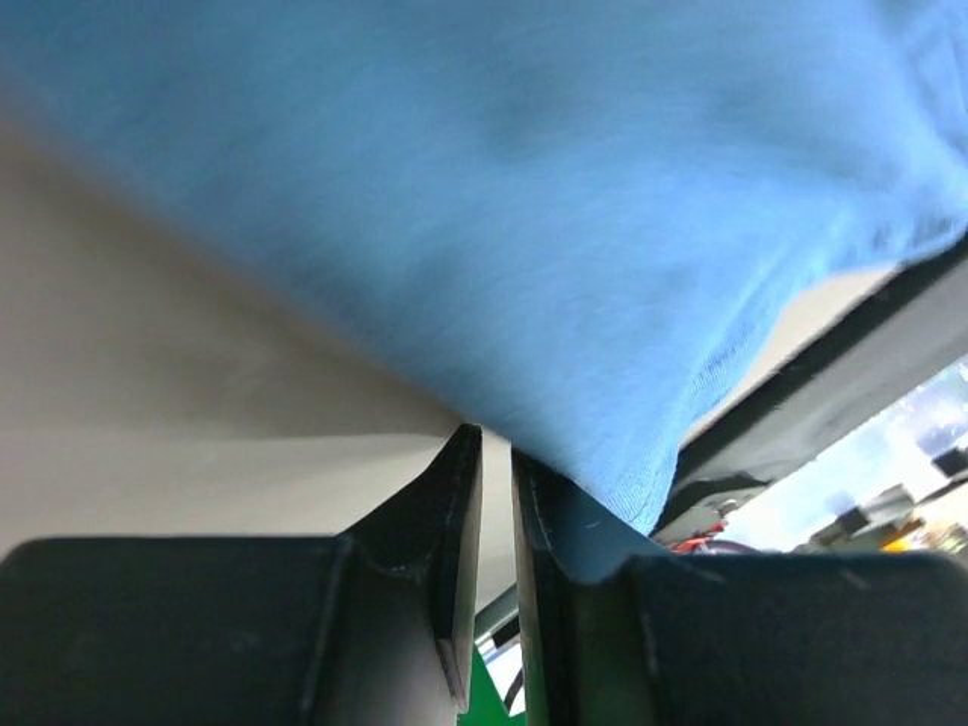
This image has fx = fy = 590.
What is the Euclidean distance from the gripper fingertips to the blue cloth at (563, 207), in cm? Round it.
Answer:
7
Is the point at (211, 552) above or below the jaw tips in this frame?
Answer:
below
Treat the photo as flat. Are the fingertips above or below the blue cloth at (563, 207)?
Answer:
below
